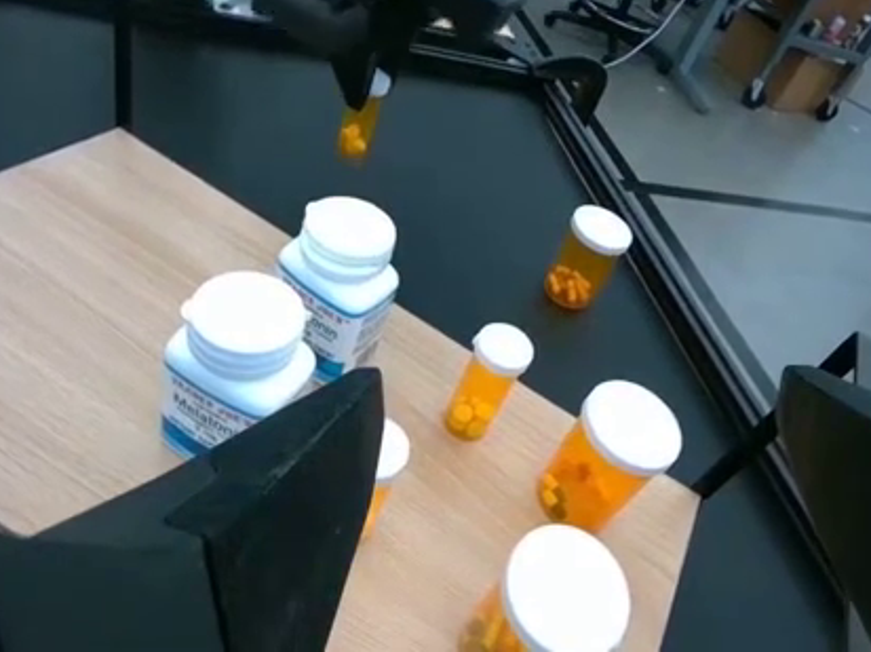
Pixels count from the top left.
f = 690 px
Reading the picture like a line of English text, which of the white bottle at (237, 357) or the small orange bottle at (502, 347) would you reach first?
the white bottle
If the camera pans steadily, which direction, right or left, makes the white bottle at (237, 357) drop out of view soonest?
right
